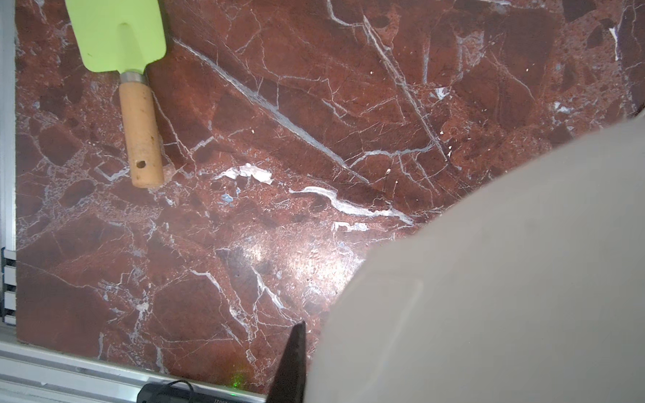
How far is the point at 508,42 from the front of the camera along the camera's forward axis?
21.7 centimetres

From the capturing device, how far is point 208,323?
0.873 feet

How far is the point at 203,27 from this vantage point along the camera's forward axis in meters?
0.208

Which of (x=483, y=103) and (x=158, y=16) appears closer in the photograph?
(x=158, y=16)

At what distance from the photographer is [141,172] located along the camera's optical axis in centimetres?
19.5

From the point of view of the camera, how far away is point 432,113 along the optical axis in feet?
0.748

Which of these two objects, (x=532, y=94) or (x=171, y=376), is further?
(x=171, y=376)

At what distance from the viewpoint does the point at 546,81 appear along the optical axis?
225mm

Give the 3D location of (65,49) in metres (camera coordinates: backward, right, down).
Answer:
(-0.208, -0.224, -0.124)

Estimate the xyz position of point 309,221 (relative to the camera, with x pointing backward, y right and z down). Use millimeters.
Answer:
(-246, -13, 19)

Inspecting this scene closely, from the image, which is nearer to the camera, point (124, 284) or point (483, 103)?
point (483, 103)

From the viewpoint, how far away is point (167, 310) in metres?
0.261

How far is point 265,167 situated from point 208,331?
182 millimetres

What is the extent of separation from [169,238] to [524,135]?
0.358 m

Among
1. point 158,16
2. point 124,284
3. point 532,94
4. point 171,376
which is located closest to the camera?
point 158,16

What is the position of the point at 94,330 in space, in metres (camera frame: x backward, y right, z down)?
(-0.264, -0.251, 0.132)

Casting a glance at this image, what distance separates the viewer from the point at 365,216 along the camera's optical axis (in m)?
0.246

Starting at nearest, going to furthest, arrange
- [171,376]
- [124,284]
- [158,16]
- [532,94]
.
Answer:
[158,16] < [532,94] < [124,284] < [171,376]

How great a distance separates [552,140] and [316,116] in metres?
0.225

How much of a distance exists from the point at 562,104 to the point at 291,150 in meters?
0.255

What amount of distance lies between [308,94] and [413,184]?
127 millimetres

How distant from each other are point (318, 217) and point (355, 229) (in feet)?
0.127

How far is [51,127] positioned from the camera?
0.220 m
